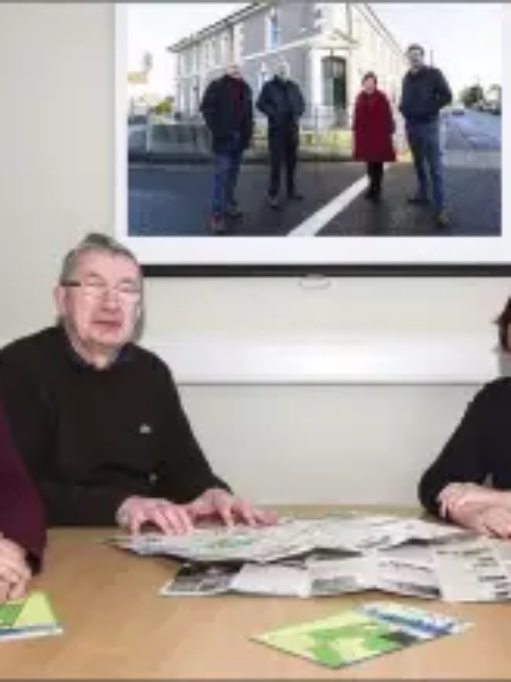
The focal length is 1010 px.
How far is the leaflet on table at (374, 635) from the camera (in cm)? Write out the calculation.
Edges: (254, 639), (468, 624)
Physical span ≈ 26.0 cm
Span in pixels = √((468 - 254)² + (639 - 624)²) = 215 px
Depth = focal length × physical span / span in pixels = 1010 × 26.0 / 215 = 122.1 cm
